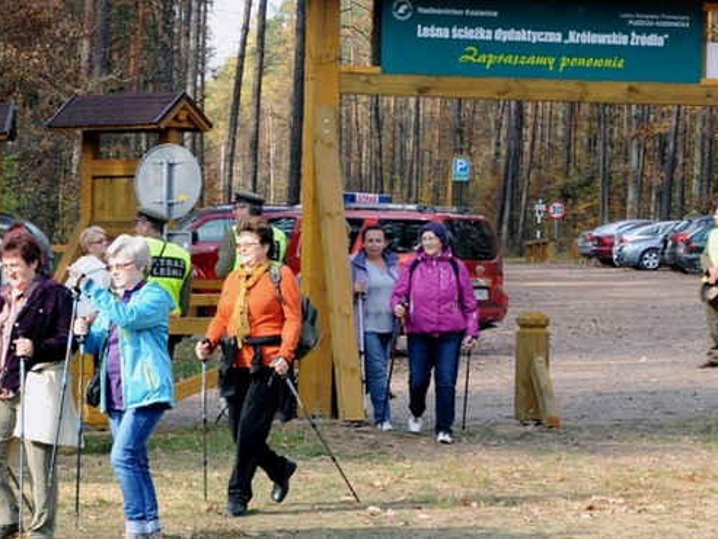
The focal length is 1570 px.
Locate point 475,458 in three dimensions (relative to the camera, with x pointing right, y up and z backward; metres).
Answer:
(0.90, -1.45, -12.08)

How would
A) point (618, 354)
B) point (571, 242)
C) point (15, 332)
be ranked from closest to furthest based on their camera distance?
point (15, 332) → point (618, 354) → point (571, 242)

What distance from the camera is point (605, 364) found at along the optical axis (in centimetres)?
2073

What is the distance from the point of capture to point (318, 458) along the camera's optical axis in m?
11.9

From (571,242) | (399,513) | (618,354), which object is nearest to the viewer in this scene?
(399,513)

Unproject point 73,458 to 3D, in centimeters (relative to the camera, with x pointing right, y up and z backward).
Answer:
(-215, -142, -1180)

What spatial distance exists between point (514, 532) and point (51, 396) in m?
2.84

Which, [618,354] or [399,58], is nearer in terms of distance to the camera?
[399,58]

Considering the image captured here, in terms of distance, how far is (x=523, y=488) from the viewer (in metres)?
10.8

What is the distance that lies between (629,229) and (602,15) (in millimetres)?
40120

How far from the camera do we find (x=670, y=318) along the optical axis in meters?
29.5

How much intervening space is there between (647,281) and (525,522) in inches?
1354

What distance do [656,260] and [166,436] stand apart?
3913cm

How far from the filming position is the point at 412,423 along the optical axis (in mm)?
13272

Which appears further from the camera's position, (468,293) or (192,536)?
(468,293)

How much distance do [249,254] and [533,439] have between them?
181 inches

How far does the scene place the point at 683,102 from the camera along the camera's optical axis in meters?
14.3

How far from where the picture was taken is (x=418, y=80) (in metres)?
13.7

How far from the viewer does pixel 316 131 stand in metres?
13.6

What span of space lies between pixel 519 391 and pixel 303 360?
1966 millimetres

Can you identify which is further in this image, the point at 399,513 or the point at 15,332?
the point at 399,513

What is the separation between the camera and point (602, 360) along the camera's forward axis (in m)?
21.5

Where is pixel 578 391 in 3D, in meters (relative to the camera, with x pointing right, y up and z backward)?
(2.44, -1.35, -17.35)
